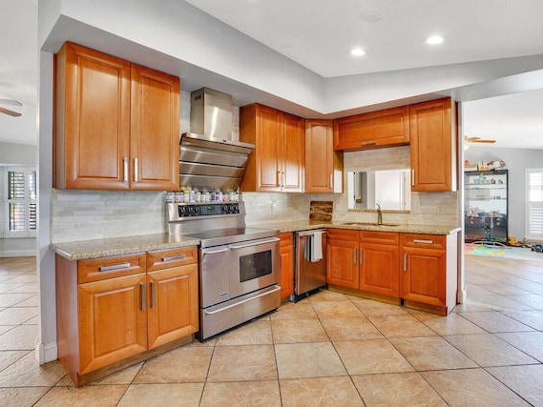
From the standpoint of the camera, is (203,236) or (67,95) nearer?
(67,95)

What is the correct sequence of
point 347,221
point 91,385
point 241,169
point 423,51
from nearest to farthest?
point 91,385 < point 423,51 < point 241,169 < point 347,221

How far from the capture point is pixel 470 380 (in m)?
2.14

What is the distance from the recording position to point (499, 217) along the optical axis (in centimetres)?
814

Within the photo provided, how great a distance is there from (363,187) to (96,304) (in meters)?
3.54

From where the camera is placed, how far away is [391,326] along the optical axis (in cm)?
305

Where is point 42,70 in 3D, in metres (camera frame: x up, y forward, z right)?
(1.02, 2.44, -1.74)

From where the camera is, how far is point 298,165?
14.0 feet

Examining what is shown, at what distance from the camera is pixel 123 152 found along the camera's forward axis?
2569 millimetres

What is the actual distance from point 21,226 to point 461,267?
8656 mm

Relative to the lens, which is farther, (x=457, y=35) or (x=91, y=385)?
(x=457, y=35)

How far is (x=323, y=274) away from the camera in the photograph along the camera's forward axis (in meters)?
4.13

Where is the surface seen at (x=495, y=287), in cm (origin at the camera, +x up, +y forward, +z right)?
(-115, 428, 307)

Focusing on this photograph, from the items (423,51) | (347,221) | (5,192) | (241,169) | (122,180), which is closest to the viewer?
(122,180)

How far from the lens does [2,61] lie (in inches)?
132

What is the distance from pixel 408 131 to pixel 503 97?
179 centimetres

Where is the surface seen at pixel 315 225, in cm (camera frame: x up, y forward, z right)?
(-28, 405, 56)

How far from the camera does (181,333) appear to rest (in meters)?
2.60

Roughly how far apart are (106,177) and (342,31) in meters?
2.38

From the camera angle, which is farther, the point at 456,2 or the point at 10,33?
the point at 10,33

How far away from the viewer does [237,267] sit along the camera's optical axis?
9.80 feet

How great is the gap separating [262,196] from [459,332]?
261 centimetres

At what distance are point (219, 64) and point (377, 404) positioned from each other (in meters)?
2.88
